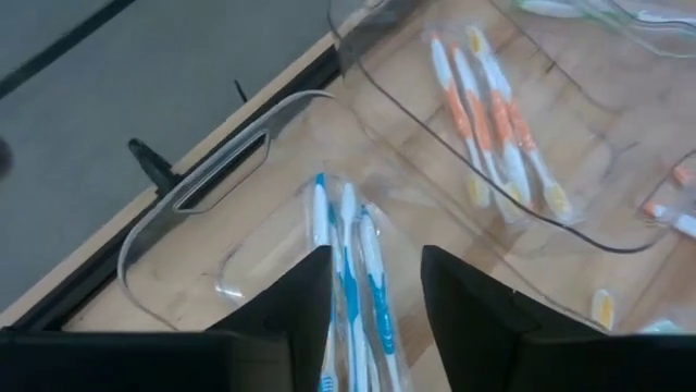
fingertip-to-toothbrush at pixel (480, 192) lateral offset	10.2 centimetres to the right.
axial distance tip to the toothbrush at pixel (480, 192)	19.4 centimetres.
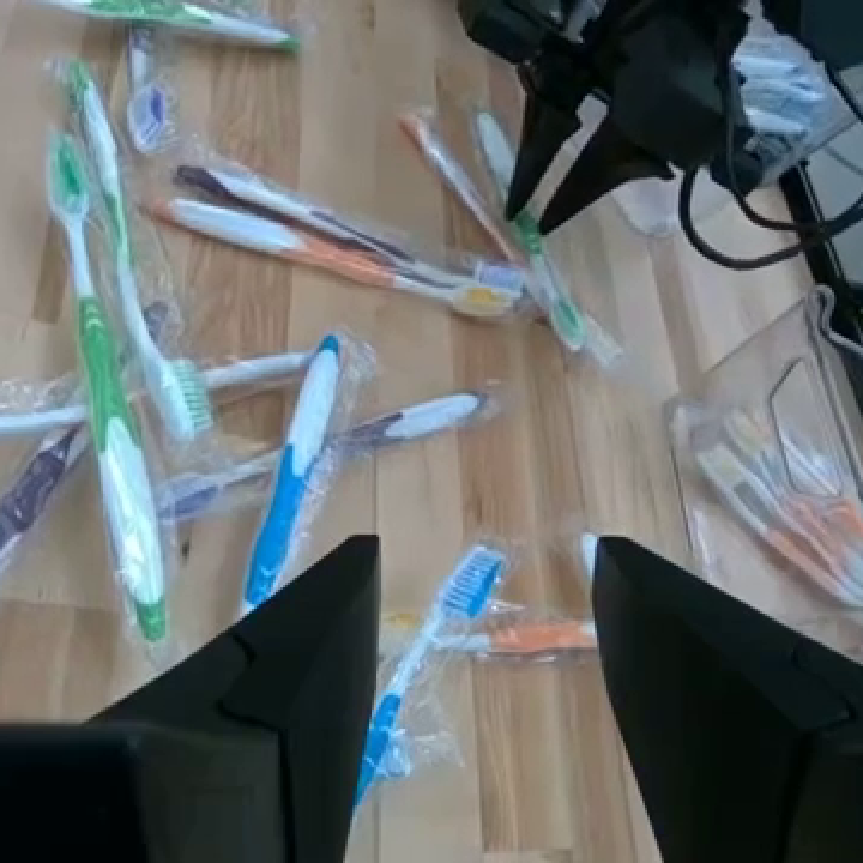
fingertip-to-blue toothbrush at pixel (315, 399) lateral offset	4.9 centimetres to the left.
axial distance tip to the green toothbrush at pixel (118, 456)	13.1 centimetres.
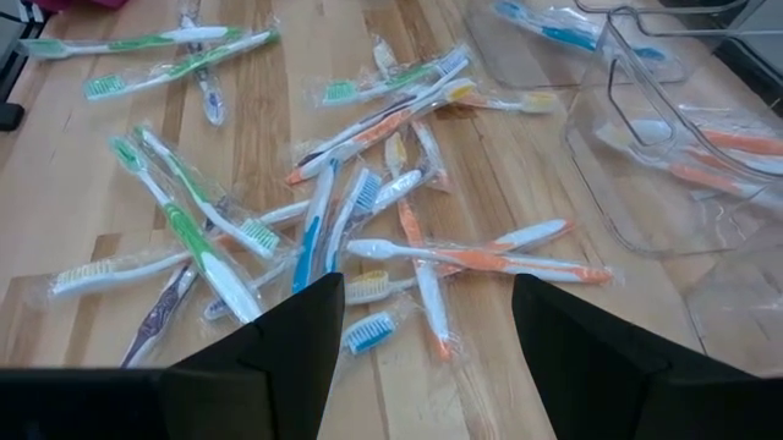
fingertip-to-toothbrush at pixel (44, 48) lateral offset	32.6 centimetres to the left.
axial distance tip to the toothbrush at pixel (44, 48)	29.5 centimetres.
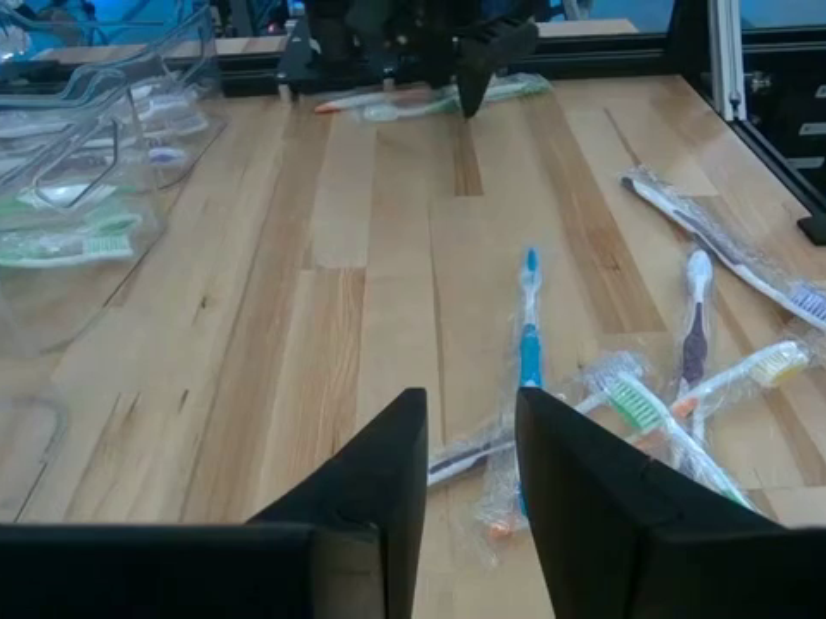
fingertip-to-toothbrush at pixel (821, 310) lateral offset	21.1 centimetres to the right.
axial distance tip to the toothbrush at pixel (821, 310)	19.8 centimetres.
